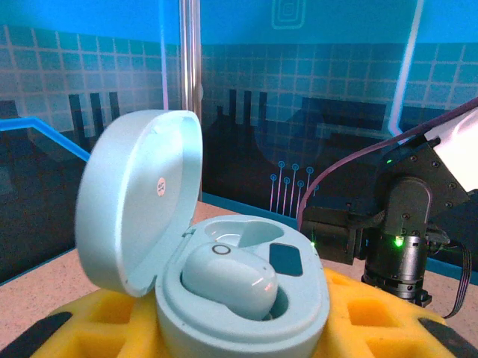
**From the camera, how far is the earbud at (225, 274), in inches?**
about 2 inches

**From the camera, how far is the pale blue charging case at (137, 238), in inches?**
about 3 inches

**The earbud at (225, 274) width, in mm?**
about 11 millimetres

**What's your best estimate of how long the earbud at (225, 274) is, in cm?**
about 2 centimetres

